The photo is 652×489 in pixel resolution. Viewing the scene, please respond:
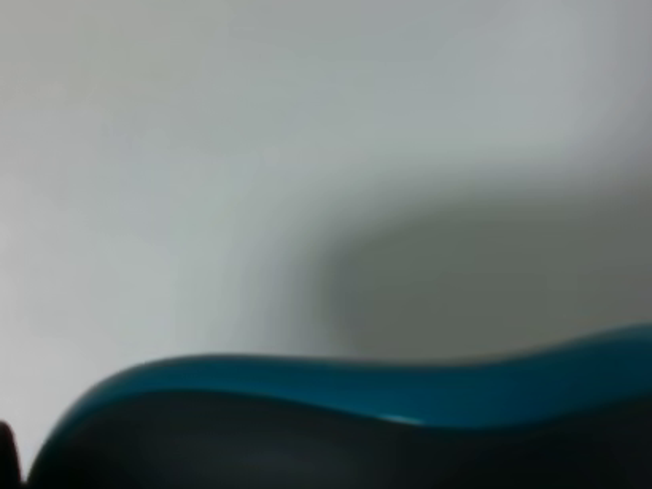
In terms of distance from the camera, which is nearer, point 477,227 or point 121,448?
point 121,448

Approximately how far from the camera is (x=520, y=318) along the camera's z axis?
0.235 meters

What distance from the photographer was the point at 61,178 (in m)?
0.227

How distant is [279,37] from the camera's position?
0.227 meters

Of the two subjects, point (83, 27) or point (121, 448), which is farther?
point (83, 27)

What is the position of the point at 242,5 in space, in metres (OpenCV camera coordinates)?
(-0.019, -0.056, 0.227)

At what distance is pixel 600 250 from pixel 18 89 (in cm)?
14.2

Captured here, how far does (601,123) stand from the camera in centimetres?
23.3

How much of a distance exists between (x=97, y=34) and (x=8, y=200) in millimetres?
43

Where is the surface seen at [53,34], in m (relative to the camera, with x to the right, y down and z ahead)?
(-0.062, -0.048, 0.225)

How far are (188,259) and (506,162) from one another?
3.14 inches

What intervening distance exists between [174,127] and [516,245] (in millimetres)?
86

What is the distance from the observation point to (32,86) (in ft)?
0.739

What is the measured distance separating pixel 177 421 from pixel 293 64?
132mm

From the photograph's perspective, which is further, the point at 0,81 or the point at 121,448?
the point at 0,81

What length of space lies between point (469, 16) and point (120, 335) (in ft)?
0.368

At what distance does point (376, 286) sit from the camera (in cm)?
23.2

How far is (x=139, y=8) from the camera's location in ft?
0.740

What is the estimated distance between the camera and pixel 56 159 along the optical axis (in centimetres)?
22.6

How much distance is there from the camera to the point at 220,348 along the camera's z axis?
231 millimetres

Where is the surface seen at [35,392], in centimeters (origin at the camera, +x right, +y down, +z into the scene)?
(-6.7, 3.4, 22.9)
